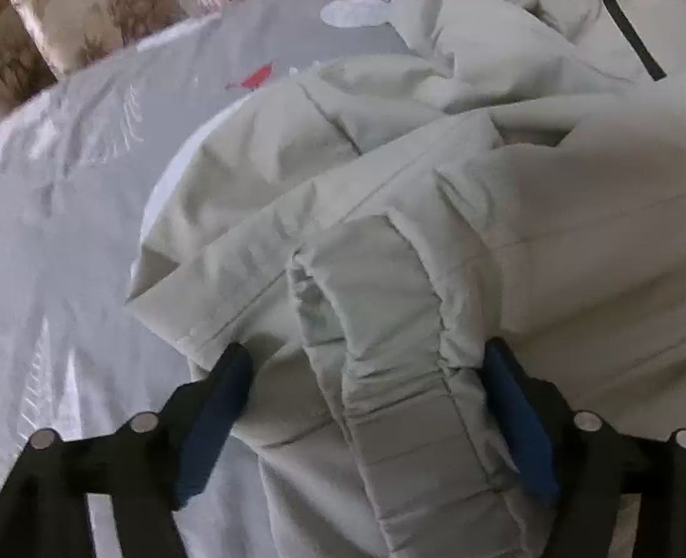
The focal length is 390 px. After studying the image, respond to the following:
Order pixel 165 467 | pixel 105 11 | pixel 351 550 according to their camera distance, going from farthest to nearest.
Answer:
pixel 105 11 → pixel 351 550 → pixel 165 467

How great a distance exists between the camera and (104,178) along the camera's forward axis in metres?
0.186

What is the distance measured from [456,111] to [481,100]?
0.010 meters

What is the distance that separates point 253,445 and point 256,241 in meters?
0.061

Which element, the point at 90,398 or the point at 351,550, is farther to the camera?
the point at 90,398

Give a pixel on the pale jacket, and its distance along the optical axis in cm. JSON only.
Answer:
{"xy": [580, 220], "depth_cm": 9.3}

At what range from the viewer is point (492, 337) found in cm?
9.7

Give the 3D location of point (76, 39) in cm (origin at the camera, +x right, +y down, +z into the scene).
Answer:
(-27.1, -22.6, 25.6)

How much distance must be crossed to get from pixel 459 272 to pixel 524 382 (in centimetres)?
3.2

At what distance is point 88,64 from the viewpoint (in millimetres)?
281

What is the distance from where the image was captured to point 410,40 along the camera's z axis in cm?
18.4

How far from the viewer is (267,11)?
0.242 meters

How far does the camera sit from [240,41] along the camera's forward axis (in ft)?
0.742

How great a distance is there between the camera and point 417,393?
0.092 meters

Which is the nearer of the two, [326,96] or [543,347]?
[543,347]

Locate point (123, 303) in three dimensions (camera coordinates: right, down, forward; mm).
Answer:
(-97, 13, 150)

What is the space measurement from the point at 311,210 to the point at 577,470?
97 mm

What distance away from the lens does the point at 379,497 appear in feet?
0.276

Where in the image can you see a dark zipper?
(620, 20)
